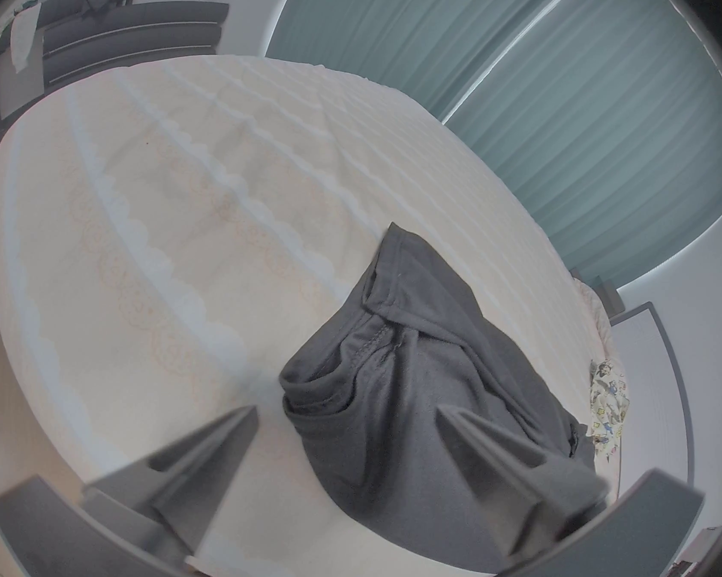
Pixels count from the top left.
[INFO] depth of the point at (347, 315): 137 mm.
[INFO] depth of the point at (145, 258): 87 mm.
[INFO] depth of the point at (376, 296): 153 mm.
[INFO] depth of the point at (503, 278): 322 mm.
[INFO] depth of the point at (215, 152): 146 mm.
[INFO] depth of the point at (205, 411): 75 mm.
